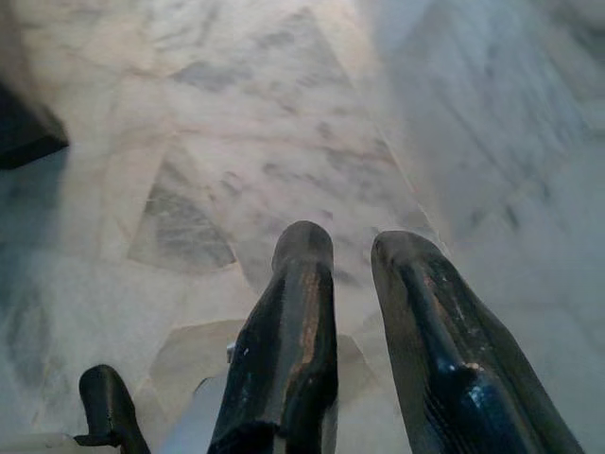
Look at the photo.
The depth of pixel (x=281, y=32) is 0.694 m.
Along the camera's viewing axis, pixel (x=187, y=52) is 0.699 m out.
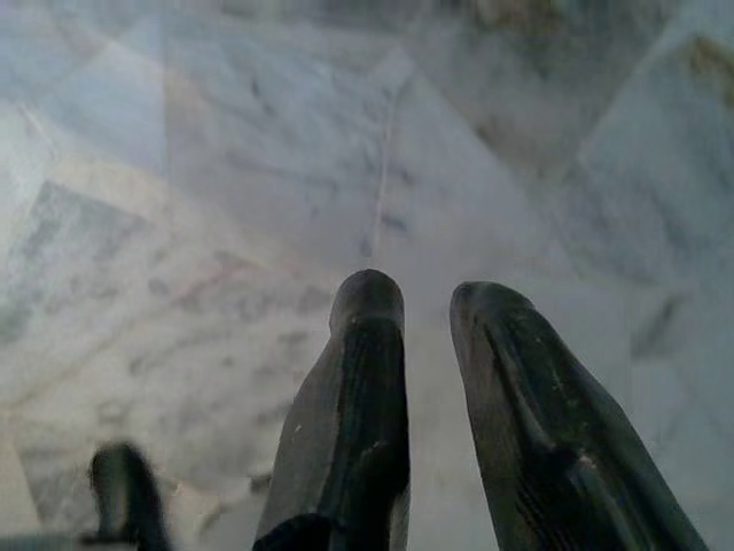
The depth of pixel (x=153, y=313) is 0.649 m.
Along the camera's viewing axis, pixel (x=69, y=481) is 0.621 m out.
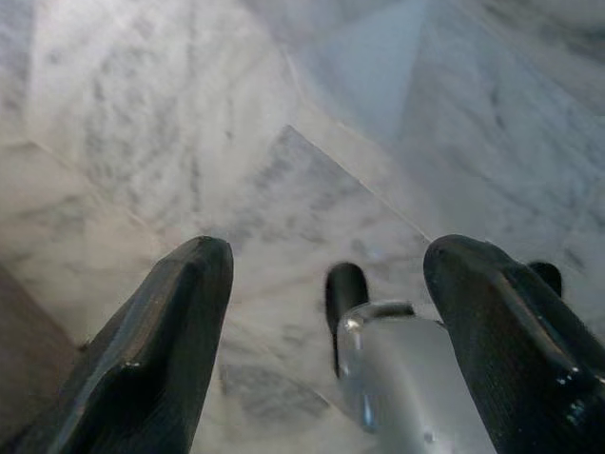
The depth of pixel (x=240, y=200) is 0.648 m.
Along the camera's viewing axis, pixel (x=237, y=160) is 0.647 m out.
